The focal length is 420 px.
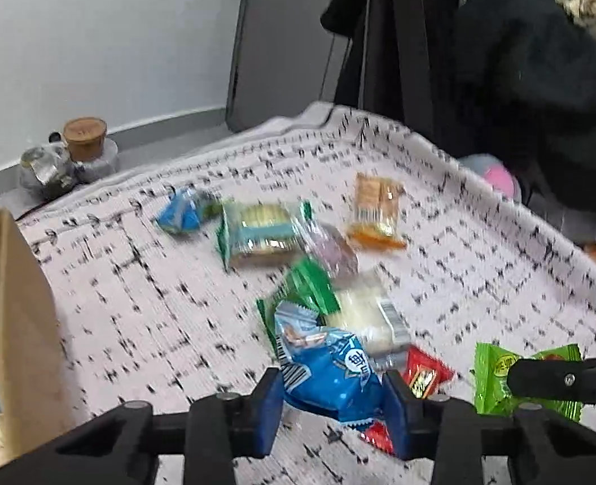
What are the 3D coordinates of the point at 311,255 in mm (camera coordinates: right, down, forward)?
(9, 9, 285)

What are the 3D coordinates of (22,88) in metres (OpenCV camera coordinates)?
(-0.818, -0.468, 0.985)

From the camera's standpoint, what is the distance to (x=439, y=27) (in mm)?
424

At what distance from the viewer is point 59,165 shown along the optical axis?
1025 mm

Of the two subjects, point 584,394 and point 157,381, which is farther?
point 157,381

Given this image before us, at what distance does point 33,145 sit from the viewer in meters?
1.108

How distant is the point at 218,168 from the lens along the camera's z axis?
0.412 meters

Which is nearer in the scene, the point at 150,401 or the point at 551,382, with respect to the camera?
the point at 551,382

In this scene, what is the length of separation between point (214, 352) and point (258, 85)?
1.270m

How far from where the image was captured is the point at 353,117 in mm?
500

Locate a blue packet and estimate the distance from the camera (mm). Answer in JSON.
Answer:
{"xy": [330, 373], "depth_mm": 133}

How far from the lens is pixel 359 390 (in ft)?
0.421

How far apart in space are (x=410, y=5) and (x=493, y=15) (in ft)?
0.341

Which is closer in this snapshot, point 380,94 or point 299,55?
point 380,94

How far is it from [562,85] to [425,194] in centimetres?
20.1

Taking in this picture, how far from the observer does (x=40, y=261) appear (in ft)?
0.973

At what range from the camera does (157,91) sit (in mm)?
1313

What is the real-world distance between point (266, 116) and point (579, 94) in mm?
1141
